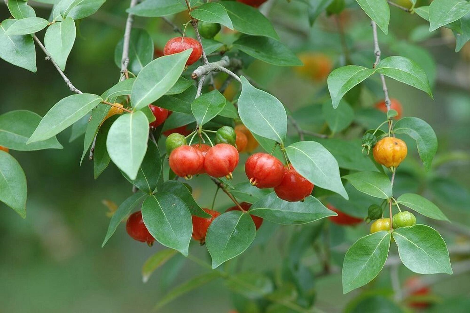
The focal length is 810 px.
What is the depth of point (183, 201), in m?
0.419
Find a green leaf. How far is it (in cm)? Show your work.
Pixel: (289, 210)
Edge pixels: (250, 207), (336, 214)
Span in pixels = √((336 - 250)² + (214 - 207)²) = 86 px
Physical span ≈ 4.6 cm
Distance from the camera = focal length × physical span / span in pixels = 810 × 4.6 / 86 = 43.3 cm
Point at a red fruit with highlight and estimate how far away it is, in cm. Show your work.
Pixel: (294, 186)
Edge pixels: (274, 187), (313, 187)
Span in pixels = 313 - 274 = 39 px
Physical span ≈ 1.9 cm
Distance from the camera = focal length × physical span / span in pixels = 810 × 1.9 / 39 = 39.5 cm
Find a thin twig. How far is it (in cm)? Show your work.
Pixel: (56, 66)
Edge pixels: (33, 36), (79, 94)
Span in pixels = √((79 - 33)² + (94 - 36)²) = 74 px
Physical span ≈ 3.9 cm
Distance from the camera = focal length × physical span / span in pixels = 810 × 3.9 / 74 = 42.7 cm
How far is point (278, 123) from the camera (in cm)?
40.2
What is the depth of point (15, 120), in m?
0.469
